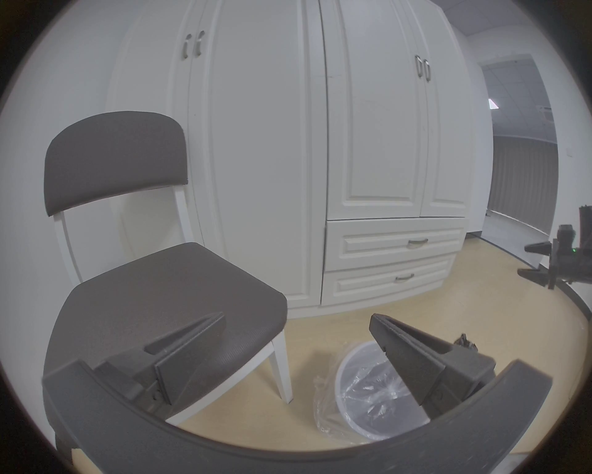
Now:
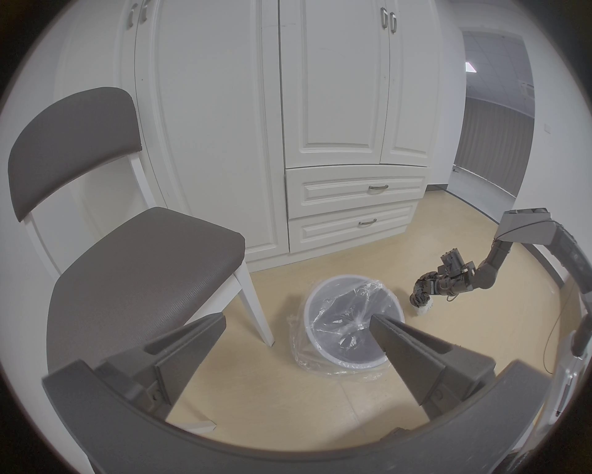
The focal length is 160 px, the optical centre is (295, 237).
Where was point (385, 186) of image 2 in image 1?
[425, 240]
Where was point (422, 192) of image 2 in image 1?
[460, 244]
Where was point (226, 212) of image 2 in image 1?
[262, 257]
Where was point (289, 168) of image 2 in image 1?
[330, 219]
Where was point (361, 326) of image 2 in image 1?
[394, 395]
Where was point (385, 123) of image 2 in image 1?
[425, 175]
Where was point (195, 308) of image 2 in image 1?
[227, 375]
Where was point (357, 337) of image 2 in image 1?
[387, 406]
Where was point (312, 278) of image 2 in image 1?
[341, 334]
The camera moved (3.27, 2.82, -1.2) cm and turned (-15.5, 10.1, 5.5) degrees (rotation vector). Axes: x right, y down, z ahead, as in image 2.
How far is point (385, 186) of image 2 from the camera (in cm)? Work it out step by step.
Match in image 1: (425, 240)
Lens distortion: too large to triangulate
Depth ≈ 61.9 cm
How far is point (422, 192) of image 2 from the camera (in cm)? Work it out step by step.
Match in image 1: (460, 244)
Lens distortion: too large to triangulate
Depth ≈ 73.9 cm
